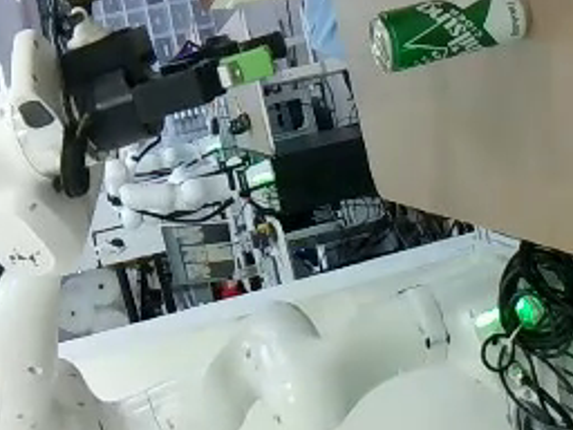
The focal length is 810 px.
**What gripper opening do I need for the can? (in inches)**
My estimate is 1.8 in.

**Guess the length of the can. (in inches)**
Around 5.4 in, longest side.

